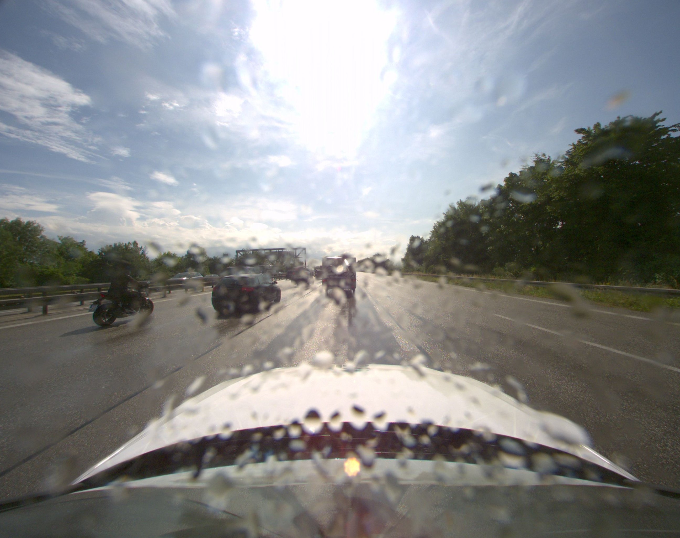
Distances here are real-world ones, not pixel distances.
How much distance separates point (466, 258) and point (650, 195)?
17776 mm

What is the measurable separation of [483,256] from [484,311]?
20.8m

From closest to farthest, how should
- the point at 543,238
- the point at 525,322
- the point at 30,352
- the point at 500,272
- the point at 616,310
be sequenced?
the point at 30,352, the point at 525,322, the point at 616,310, the point at 543,238, the point at 500,272

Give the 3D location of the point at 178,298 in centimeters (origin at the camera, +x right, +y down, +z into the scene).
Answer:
(-980, 176, 1496)

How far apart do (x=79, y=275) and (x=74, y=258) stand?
36.2 feet

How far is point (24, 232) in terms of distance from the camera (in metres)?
31.2

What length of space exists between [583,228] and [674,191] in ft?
12.2

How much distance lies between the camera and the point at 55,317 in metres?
8.92

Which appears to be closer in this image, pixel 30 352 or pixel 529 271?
pixel 30 352

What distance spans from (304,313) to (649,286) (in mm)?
13936

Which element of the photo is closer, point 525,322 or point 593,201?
point 525,322

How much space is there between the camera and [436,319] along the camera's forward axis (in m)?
7.46

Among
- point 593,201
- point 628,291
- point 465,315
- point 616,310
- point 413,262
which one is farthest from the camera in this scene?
point 413,262

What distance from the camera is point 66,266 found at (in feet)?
114

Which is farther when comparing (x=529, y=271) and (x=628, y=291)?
(x=529, y=271)

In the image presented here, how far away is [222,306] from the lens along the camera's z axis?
8.68m

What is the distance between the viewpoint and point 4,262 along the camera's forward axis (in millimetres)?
26525

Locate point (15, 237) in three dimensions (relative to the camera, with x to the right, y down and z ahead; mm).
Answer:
(-39297, -3547, 30393)

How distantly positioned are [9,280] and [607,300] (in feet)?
158

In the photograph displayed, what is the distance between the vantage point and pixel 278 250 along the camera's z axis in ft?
243

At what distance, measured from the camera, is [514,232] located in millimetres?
24281

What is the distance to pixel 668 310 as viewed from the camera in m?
8.07

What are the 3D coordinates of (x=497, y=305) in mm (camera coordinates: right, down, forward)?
(6055, 1487, 10087)
